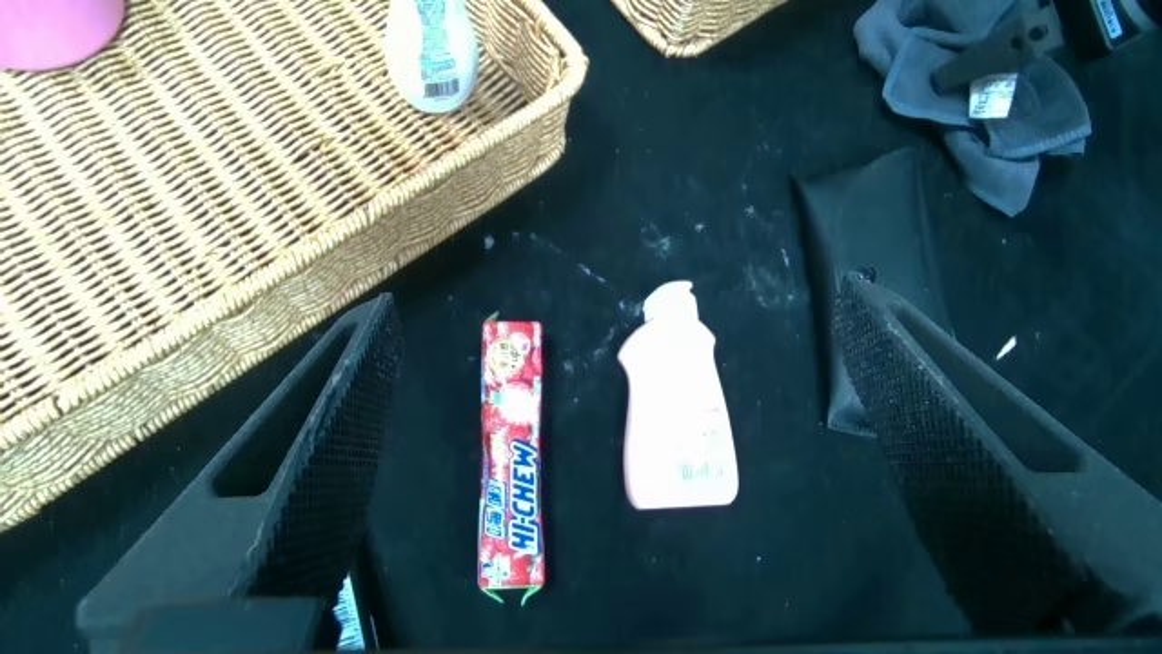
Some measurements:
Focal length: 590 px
Width-wise, the red HI-CHEW stick comes in at 0.027 meters.
Width-wise, the pink bottle located at (679,442) comes in at 0.046 meters.
The overall length of the pink bottle located at (679,442) works out to 0.112 meters.
The longest side of the red HI-CHEW stick is approximately 0.124 meters.
The range from the camera to the pink bottle located at (679,442) is 0.279 meters.
